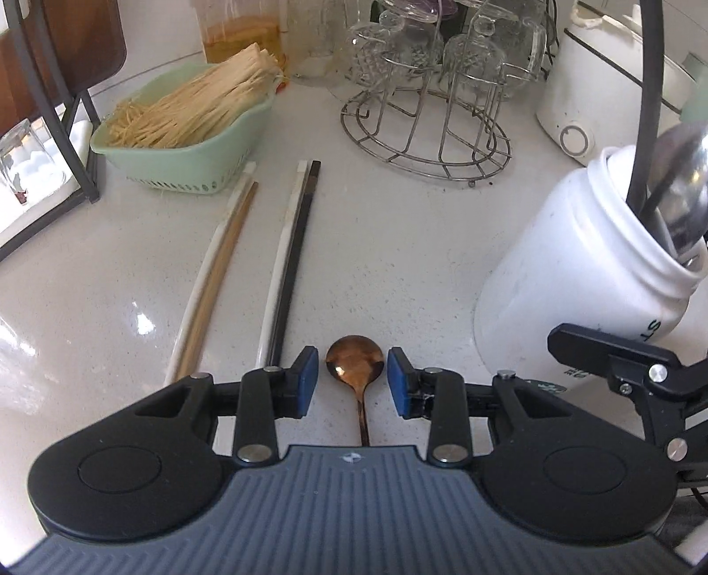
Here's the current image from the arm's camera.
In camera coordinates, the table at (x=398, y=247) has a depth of 22.0 centimetres.
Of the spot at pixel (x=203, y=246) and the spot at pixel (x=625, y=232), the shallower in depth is the spot at pixel (x=625, y=232).
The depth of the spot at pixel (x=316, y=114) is 30.0 centimetres.
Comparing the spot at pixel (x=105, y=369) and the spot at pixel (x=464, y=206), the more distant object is the spot at pixel (x=464, y=206).
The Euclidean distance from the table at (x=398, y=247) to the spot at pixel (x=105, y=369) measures 21.1 centimetres.
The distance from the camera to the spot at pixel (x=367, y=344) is 17.3 centimetres.
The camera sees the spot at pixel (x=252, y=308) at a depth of 19.0 centimetres.
